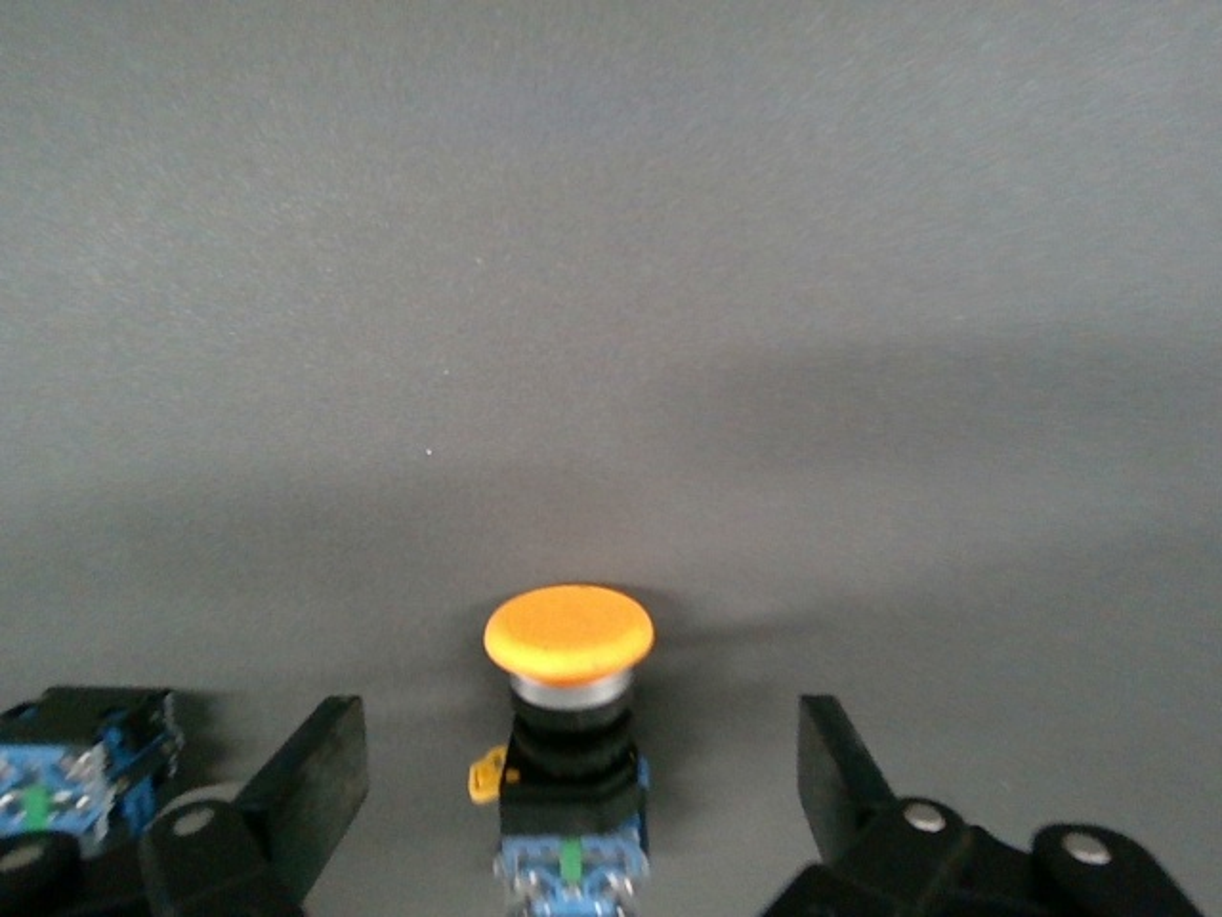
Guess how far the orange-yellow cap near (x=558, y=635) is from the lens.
17.0 cm, roughly.
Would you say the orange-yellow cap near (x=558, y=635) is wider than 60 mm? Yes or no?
No
